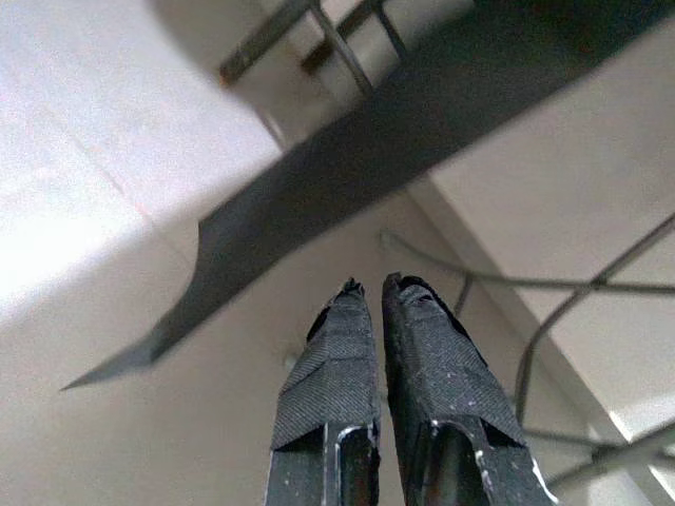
Of the spot at column 167, row 210 and the spot at column 386, row 22, nearest the camera position is the spot at column 167, row 210.
Relative to the camera, the spot at column 42, row 384 sits at a depth of 488 mm.
The picture puts the spot at column 27, row 217 at a depth of 545 mm.
The distance of the spot at column 116, row 258 from the spot at column 27, row 217 is about 114 mm.
In camera coordinates, the spot at column 115, row 178 has a depth of 643 mm.
Measured from the camera, the spot at column 38, row 267 is 530 mm away.
